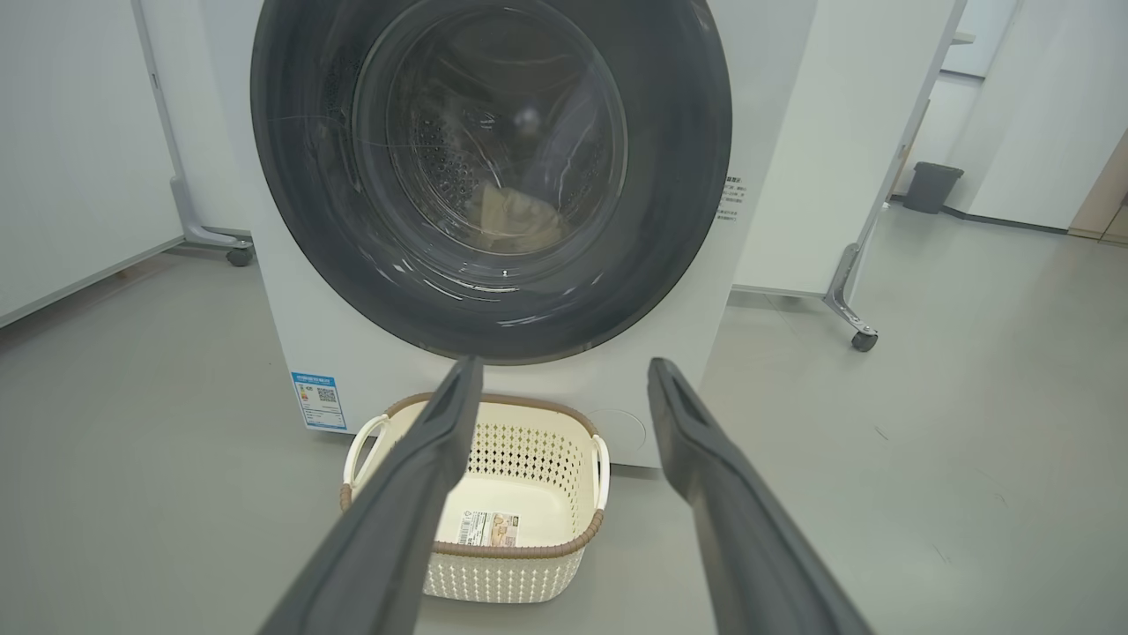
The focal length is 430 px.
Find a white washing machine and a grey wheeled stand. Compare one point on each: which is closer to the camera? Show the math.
White washing machine: pixel (503, 151), depth ≈ 49.6 cm
Grey wheeled stand: pixel (864, 342), depth ≈ 109.8 cm
Comparison: 49.6 < 109.8
Closer to the camera: white washing machine
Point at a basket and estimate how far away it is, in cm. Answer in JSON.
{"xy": [538, 468], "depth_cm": 62.7}
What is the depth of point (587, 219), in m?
0.486
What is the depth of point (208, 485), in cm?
59.2
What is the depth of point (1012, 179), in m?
2.797
